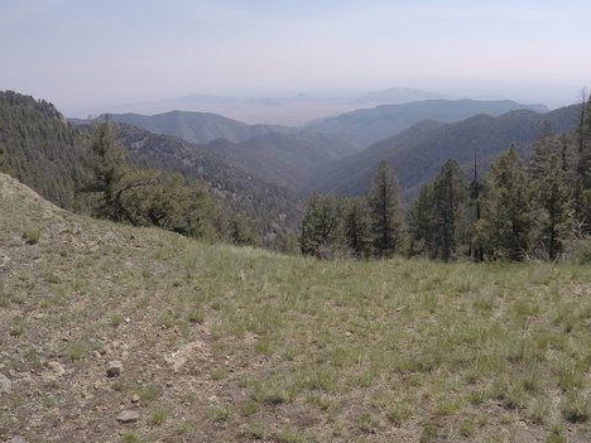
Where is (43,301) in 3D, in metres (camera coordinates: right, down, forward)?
(-5.33, 1.64, 11.95)

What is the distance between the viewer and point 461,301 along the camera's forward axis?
1283 centimetres

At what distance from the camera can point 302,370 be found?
31.4ft

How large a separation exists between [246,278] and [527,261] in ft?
35.4

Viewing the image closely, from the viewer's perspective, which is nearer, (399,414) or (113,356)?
(399,414)

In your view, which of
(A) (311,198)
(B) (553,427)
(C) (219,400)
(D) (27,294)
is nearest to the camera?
(B) (553,427)

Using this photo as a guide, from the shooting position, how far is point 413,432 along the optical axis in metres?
7.69

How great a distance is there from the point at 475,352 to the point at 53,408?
7.33m

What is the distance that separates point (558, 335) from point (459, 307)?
8.84ft

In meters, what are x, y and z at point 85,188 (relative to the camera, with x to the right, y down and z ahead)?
(-14.23, -2.50, 36.68)

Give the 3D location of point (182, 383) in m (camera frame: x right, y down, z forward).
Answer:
(-1.87, 2.76, 9.35)

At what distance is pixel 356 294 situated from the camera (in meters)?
13.5

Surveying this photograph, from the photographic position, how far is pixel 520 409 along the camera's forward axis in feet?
26.0

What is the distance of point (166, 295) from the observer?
1309 centimetres

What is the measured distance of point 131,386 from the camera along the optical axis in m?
9.23

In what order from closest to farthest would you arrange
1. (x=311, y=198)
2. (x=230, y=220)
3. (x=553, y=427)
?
1. (x=553, y=427)
2. (x=311, y=198)
3. (x=230, y=220)

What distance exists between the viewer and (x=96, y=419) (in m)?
8.34

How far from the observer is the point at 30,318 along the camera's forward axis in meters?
11.2

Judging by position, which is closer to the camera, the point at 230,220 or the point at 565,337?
the point at 565,337

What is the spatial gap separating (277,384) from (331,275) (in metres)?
6.63

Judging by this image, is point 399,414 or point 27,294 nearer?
point 399,414

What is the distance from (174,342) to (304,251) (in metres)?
42.9

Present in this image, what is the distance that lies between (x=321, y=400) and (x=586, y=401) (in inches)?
173
